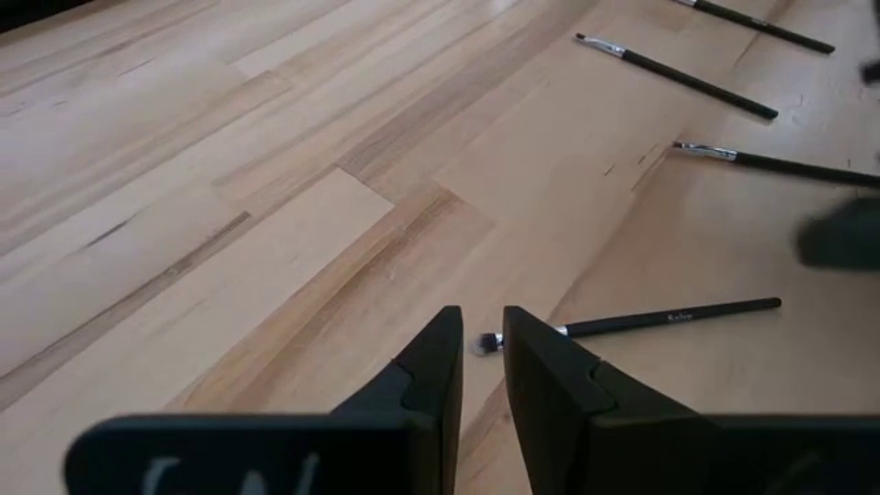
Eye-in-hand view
Wrist camera view: which way, up or down, to aim the gripper at the silver ferrule located at (697, 150)?
=> Up in the wrist-cam view.
How much reach is still needed along the approach axis to get level with the silver ferrule located at (697, 150)?
=> About 17 cm, forward only.
Please say whether the silver ferrule located at (697, 150) lies to the right of the robot's hand. (yes/no)
=> yes
